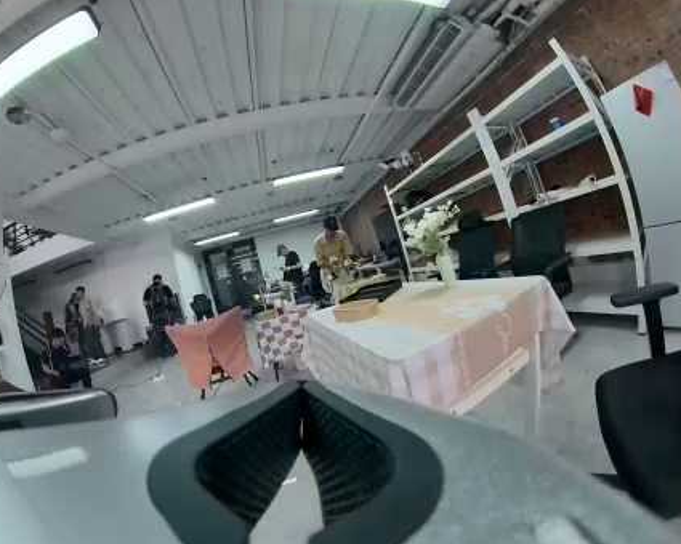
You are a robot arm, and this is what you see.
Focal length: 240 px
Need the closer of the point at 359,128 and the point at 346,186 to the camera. The point at 359,128.
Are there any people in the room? Yes, several.
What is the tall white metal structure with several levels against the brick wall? A shelving unit
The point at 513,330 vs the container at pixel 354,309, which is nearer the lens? The point at 513,330.
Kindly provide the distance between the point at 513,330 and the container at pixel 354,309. 0.48 meters.
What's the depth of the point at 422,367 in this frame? 0.47 meters.
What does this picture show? A wide-angle view of a workshop-like room with cloth-covered tables, white shelving, office chairs and several people in the background, with a dark gripper in front.
